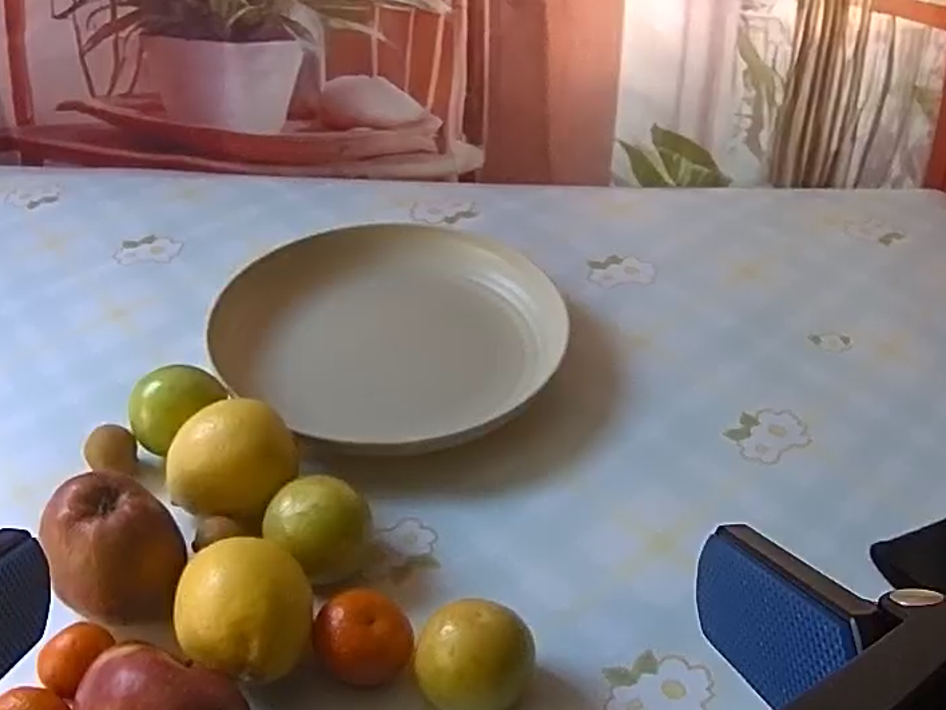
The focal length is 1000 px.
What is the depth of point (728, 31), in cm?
74.1
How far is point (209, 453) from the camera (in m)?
0.432
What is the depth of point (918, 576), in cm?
38.5
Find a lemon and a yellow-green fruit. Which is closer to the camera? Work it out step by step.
Lemon: at (245, 613), depth ≈ 35.7 cm
Yellow-green fruit: at (170, 395), depth ≈ 47.3 cm
Comparison: 35.7 < 47.3
Closer to the camera: lemon
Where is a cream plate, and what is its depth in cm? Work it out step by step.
Position in the image: (378, 334)
Opposite edges: (208, 330), (565, 347)
Apparent span = sqrt((565 - 208)^2 + (347 - 330)^2) = 357 px
Physical span ≈ 19.3 cm
Distance from the camera = focal length * physical span / apparent span = 1000 * 19.3 / 357 = 54.1 cm
